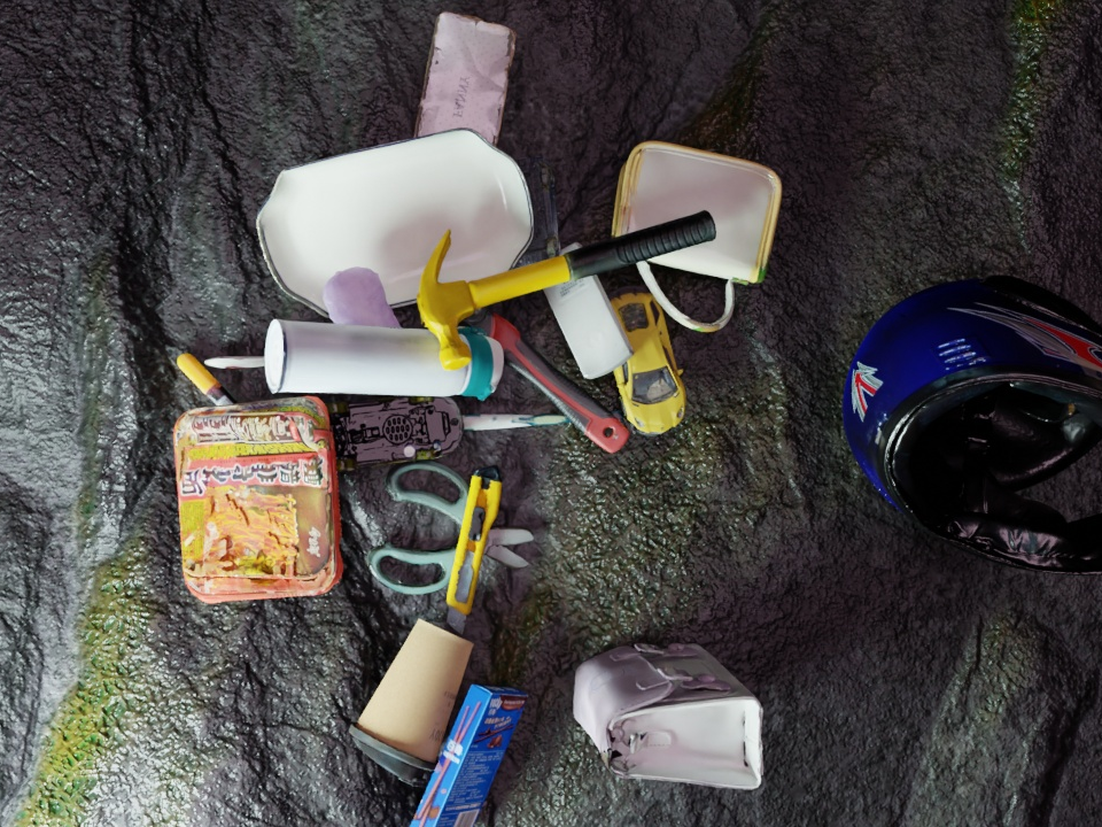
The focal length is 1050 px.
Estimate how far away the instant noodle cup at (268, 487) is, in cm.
100.6
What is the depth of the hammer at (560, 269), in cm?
101.2
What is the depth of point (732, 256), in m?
1.049
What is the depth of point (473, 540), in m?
1.045
